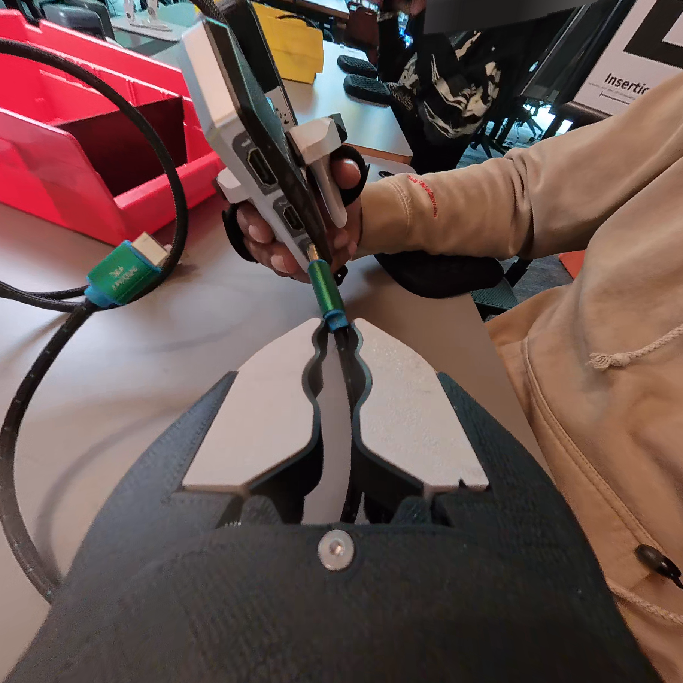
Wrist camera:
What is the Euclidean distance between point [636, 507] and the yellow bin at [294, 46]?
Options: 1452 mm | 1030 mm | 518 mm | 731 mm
1030 mm
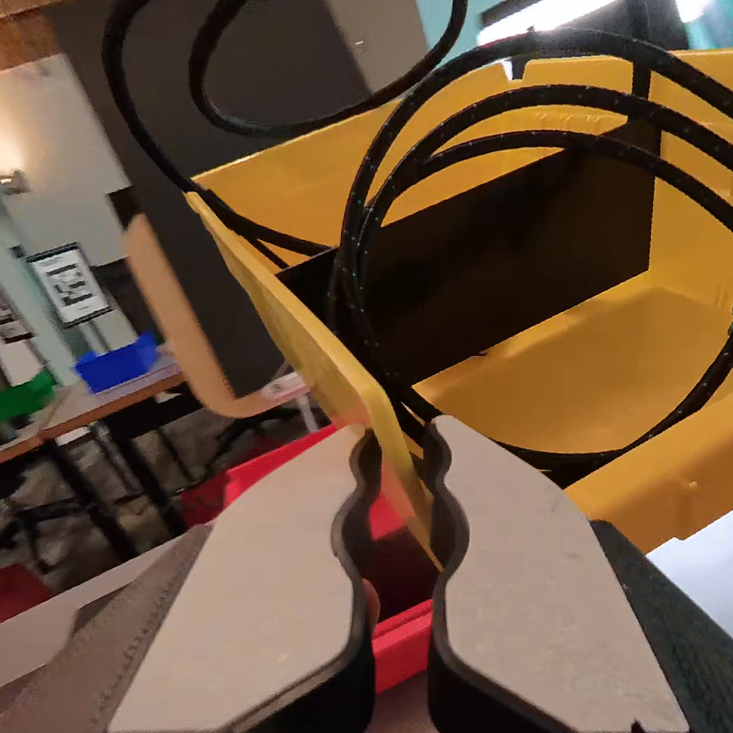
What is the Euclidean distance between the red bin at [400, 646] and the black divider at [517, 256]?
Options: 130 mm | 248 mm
248 mm
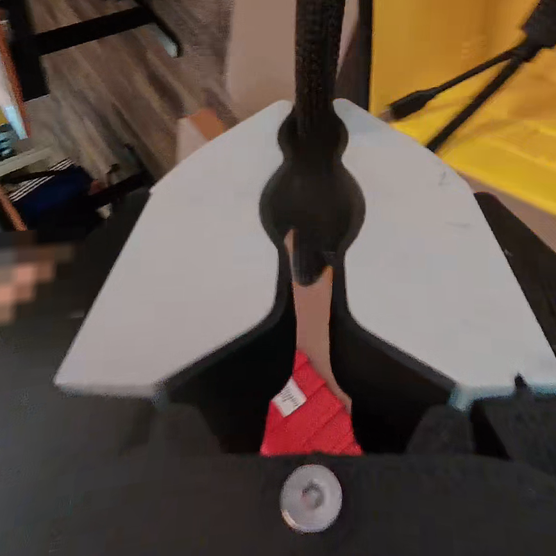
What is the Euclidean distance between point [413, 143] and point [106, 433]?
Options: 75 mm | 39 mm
75 mm
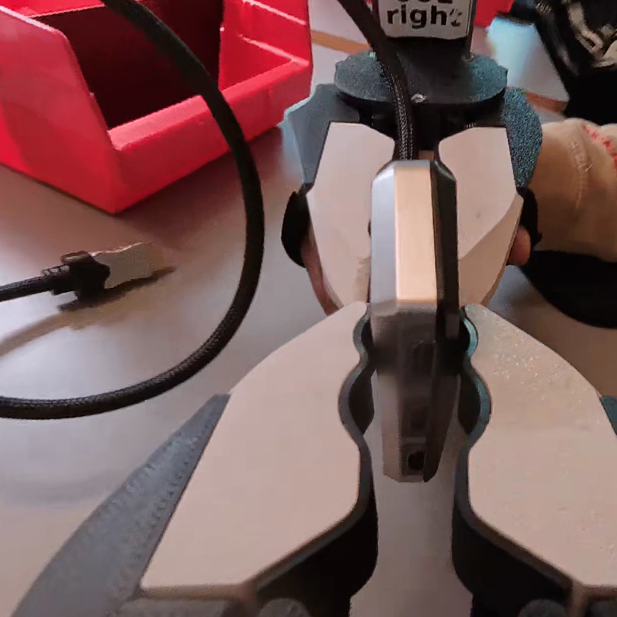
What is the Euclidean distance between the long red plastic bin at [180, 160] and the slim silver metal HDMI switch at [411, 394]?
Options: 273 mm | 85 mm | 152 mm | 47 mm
273 mm
